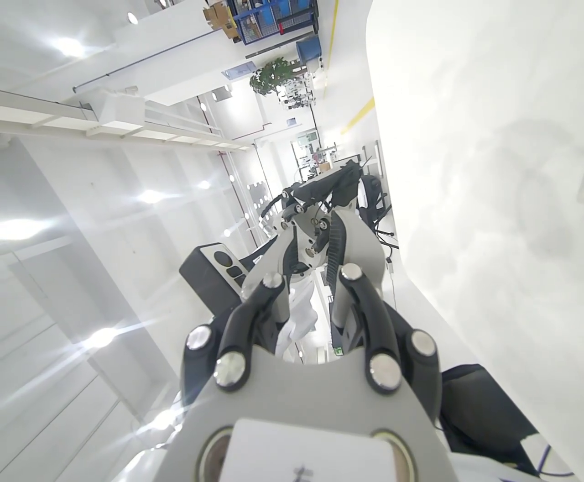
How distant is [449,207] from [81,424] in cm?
515.6

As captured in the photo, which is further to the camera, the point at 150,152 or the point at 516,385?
the point at 150,152

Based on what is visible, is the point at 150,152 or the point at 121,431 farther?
the point at 150,152

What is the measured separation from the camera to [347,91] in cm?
329.4

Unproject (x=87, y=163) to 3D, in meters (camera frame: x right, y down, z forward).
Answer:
(-3.899, -1.093, 3.572)

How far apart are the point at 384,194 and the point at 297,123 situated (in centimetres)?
484.1

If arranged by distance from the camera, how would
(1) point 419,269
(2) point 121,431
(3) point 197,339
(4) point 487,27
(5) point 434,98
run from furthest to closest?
(2) point 121,431 > (1) point 419,269 > (5) point 434,98 > (4) point 487,27 > (3) point 197,339

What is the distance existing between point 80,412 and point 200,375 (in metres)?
5.035

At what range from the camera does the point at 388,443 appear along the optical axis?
0.154ft

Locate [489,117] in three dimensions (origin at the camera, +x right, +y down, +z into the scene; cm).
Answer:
(16.3, -9.8, 18.5)

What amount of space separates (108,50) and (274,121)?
376.5 centimetres

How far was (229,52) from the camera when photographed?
13.089 feet

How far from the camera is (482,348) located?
274mm

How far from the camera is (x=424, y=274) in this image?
0.404 m

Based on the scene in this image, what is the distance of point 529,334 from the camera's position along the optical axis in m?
0.194

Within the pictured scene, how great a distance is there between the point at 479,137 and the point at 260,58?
5499mm

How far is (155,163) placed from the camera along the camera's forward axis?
458.7 cm

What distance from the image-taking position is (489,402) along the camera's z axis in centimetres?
58.3

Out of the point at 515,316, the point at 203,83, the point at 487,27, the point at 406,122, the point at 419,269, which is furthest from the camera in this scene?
the point at 203,83

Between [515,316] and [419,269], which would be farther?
[419,269]

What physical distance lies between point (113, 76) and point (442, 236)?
6.163m

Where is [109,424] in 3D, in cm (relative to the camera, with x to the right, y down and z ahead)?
(-308.8, 306.4, 309.9)

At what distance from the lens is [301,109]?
6209mm
